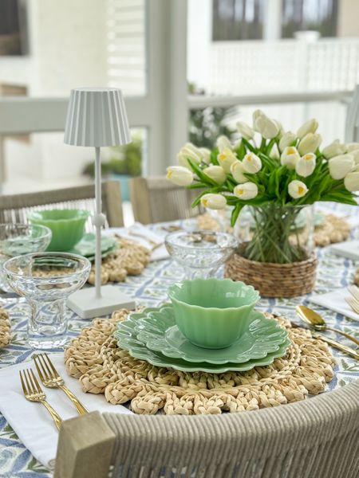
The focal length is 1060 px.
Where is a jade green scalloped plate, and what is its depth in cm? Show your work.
Position in the image: (182, 365)
Edge pixels: (115, 336), (282, 355)
Apparent size = √((282 - 115)² + (355 - 336)²) = 168 px
True size ≈ 24.6 cm
Distance from the camera = focal length · true size / apparent size = 1060 · 24.6 / 168 = 155.2 cm
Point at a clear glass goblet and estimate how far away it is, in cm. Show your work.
Position in the image: (47, 291)
Edge pixels: (45, 348), (48, 252)
Apparent size = √((48 - 45)² + (348 - 252)²) = 96 px
True size ≈ 14.9 cm
Distance from the camera = focal length · true size / apparent size = 1060 · 14.9 / 96 = 164.5 cm
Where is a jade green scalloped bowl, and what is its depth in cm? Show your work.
Position in the image: (213, 310)
Edge pixels: (173, 308), (250, 311)
Apparent size = √((250 - 173)² + (311 - 308)²) = 77 px
True size ≈ 11.3 cm
Distance from the camera = focal length · true size / apparent size = 1060 · 11.3 / 77 = 155.6 cm
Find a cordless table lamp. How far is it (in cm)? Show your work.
Position in the image: (97, 132)
Edge pixels: (96, 88), (99, 314)
Apparent size = √((99 - 96)² + (314 - 88)²) = 226 px
True size ≈ 37.5 cm
Distance from the camera = focal length · true size / apparent size = 1060 · 37.5 / 226 = 175.9 cm
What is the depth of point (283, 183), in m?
1.827
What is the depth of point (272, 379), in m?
1.494
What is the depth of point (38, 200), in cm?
235.0
